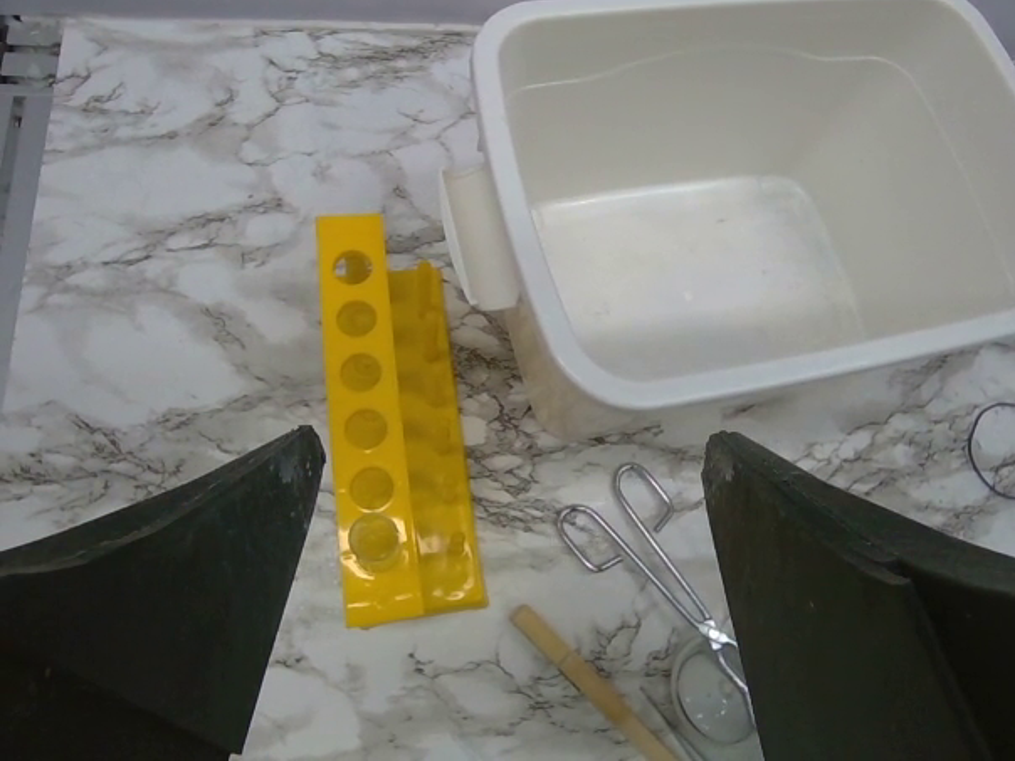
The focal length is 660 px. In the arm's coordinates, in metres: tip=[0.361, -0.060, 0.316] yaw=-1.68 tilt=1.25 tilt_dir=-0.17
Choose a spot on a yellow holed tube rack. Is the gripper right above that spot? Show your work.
Yellow holed tube rack: pixel (405, 516)
Going straight down, the gripper lands at: (453, 560)
Gap right in the image: about -0.029 m
Gap up in the image: about 0.015 m
Image right, in the arm's axes = (cos(yaw), sin(yaw)) = (cos(-1.68), sin(-1.68)) = (-0.109, -0.994)
Image up, in the arm's axes = (-sin(yaw), cos(yaw)) = (0.994, -0.109)
Move = gap right * image right + gap up * image up = -0.029 * (-0.109, -0.994) + 0.015 * (0.994, -0.109) = (0.018, 0.027) m
Goal = tip + move = (0.361, -0.060) + (0.018, 0.027) = (0.379, -0.033) m
Length of the move = sqrt(0.018^2 + 0.027^2) = 0.032 m
Lined up (within 0.02 m)? 0.032 >= 0.02, so no
